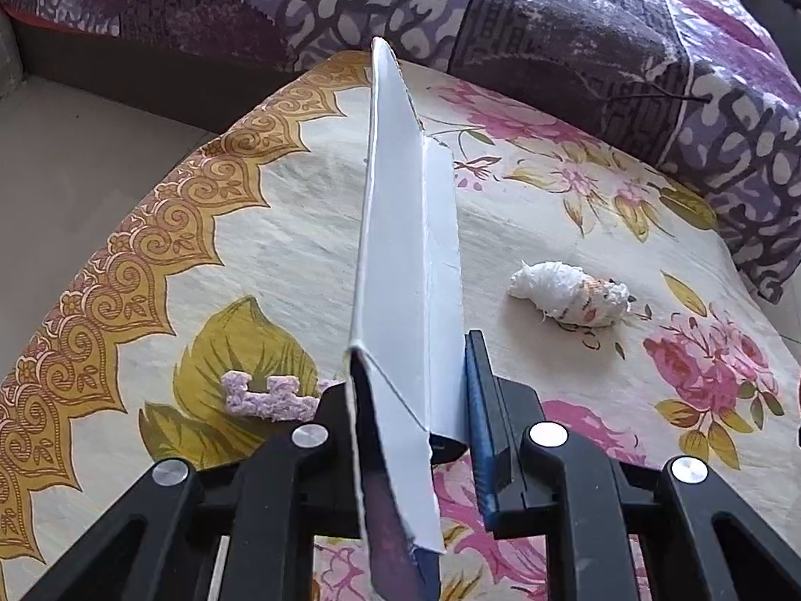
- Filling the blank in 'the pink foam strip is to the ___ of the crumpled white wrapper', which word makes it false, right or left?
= right
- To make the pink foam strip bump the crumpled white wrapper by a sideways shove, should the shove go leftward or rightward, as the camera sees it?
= rightward
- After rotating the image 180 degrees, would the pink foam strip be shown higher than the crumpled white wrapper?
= yes
